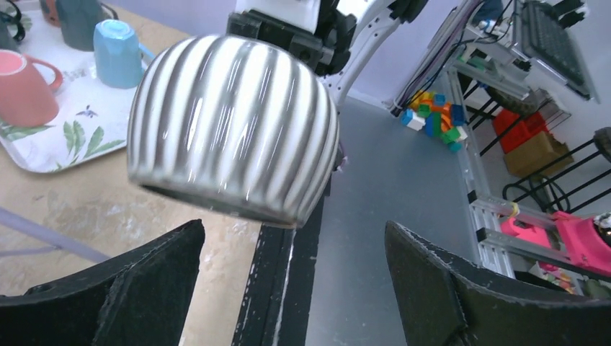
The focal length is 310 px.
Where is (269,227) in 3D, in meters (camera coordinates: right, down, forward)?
(-0.075, 0.096, 0.574)

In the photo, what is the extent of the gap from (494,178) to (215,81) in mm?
2689

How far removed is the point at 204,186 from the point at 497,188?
2642mm

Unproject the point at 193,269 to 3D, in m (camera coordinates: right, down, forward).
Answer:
(-0.051, 0.041, 0.134)

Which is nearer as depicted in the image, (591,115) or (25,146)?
(25,146)

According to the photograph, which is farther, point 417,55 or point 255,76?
point 417,55

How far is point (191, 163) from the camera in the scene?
0.362 ft

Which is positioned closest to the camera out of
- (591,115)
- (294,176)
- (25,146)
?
(294,176)

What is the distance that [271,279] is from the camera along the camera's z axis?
0.52 metres

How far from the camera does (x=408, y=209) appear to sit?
2.360 feet

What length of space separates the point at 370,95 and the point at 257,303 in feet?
2.19

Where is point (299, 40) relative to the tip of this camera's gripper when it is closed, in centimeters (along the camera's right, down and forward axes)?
(0.0, -12.0, 7.2)

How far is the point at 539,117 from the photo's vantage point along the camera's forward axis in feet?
8.58

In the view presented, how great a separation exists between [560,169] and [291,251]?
250.2 cm

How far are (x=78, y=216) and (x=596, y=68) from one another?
3.22 metres

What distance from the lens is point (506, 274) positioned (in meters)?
0.71

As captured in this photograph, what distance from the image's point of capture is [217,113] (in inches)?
4.38

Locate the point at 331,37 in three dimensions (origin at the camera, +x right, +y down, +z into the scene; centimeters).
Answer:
(2.2, -14.0, 31.2)

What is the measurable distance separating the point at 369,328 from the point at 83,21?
80.0cm

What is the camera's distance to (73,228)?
0.46m

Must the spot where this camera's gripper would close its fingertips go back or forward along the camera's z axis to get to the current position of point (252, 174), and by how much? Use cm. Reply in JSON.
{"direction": "back", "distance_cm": 3.4}

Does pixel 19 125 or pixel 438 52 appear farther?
pixel 438 52

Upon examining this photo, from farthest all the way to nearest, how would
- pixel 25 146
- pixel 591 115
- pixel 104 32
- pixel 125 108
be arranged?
1. pixel 591 115
2. pixel 125 108
3. pixel 104 32
4. pixel 25 146

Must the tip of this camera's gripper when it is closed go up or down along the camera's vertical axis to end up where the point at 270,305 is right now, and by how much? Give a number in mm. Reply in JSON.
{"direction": "down", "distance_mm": 185}

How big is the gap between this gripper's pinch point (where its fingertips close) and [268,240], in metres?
0.43

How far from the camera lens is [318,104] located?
12.9cm

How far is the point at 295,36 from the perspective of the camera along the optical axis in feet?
0.72
